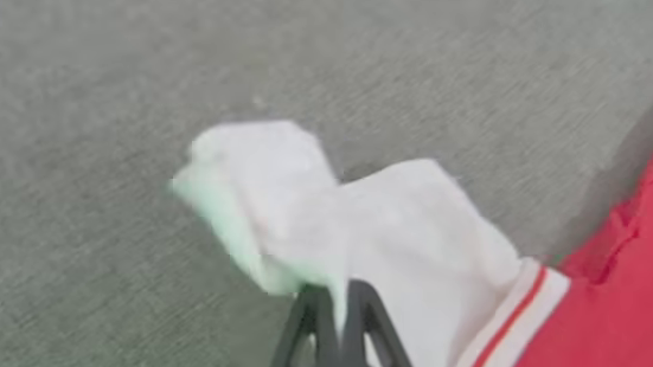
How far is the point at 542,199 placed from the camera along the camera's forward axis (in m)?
0.205

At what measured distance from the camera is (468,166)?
0.195m

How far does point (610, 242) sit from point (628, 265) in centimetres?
1.0

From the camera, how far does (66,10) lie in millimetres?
156

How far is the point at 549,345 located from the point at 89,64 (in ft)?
0.499

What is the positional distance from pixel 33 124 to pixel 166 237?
4.2 cm

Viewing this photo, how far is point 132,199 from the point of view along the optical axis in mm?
147

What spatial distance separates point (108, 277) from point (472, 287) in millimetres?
97

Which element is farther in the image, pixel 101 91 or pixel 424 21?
pixel 424 21

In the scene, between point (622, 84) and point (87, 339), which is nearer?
point (87, 339)

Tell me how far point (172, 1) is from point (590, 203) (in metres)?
0.161

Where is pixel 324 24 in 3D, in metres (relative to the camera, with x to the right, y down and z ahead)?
(-0.001, -0.052, 0.191)

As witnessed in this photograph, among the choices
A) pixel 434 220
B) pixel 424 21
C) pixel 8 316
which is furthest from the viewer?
pixel 424 21

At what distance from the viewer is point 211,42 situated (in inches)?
6.73

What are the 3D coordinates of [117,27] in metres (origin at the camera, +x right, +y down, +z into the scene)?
(-0.057, -0.042, 0.160)

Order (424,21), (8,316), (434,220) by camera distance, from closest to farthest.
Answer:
(8,316)
(434,220)
(424,21)

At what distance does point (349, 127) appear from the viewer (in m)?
0.181

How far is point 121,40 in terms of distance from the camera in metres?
0.160

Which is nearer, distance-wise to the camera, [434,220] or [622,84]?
[434,220]

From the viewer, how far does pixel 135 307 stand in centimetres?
13.9

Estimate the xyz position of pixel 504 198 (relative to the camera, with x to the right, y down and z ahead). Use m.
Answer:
(0.060, 0.005, 0.197)

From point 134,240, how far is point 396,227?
0.068 meters

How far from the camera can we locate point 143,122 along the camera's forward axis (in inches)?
6.10
